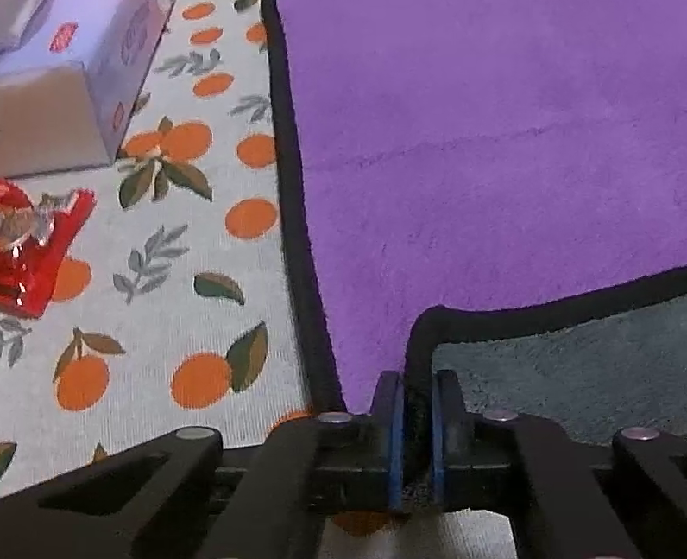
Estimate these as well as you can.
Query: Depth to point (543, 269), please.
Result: Approximately 0.213 m.
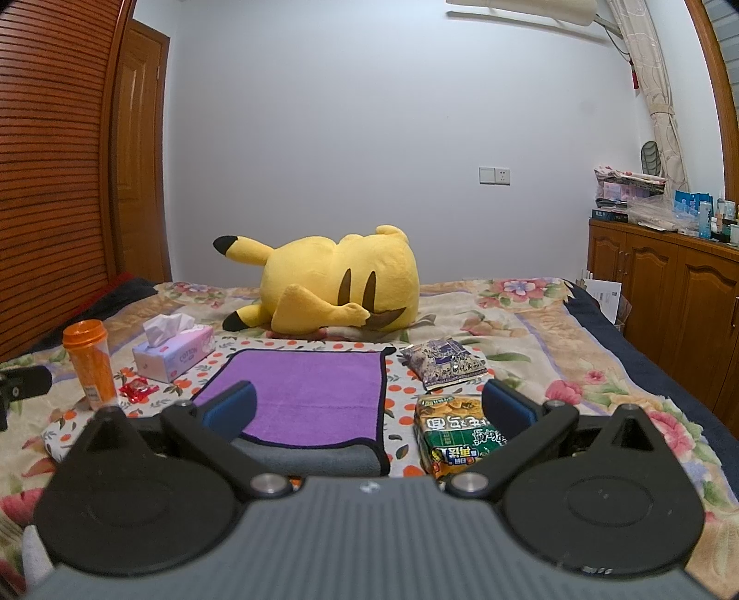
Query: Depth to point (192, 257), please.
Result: Approximately 1.929 m.
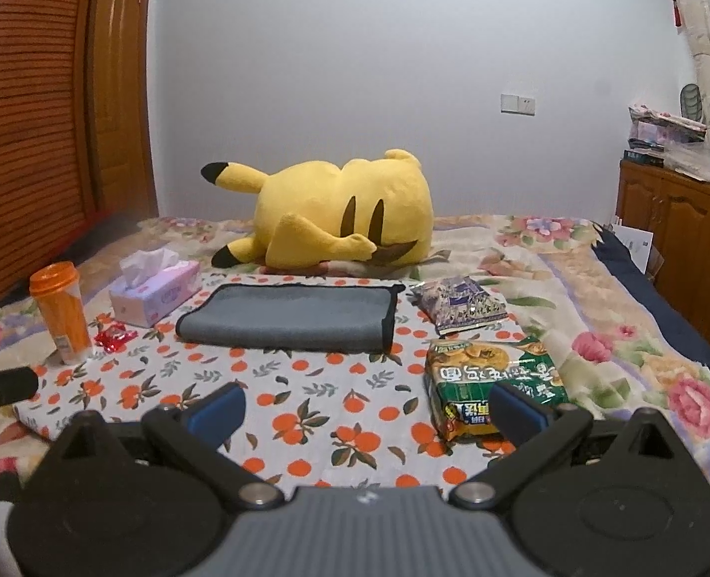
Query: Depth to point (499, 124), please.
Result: Approximately 1.519 m.
